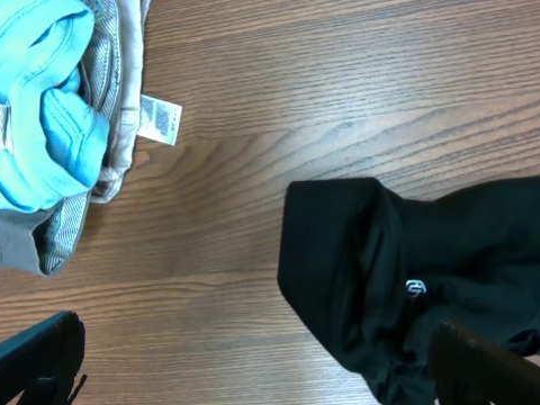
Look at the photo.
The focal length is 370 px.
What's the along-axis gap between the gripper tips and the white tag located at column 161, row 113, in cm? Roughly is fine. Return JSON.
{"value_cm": 26}

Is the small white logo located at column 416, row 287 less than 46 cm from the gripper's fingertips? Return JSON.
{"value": true}

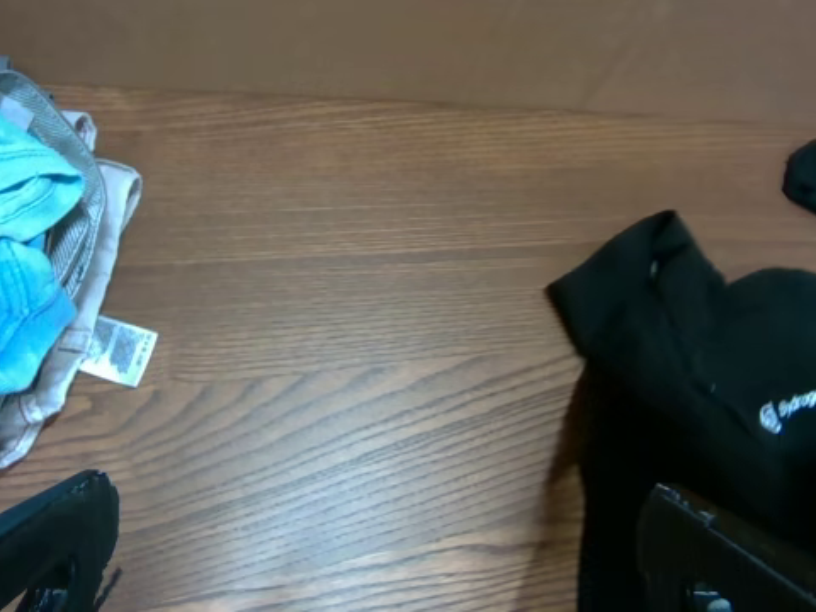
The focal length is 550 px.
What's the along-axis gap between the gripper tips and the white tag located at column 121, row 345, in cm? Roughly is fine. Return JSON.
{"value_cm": 23}

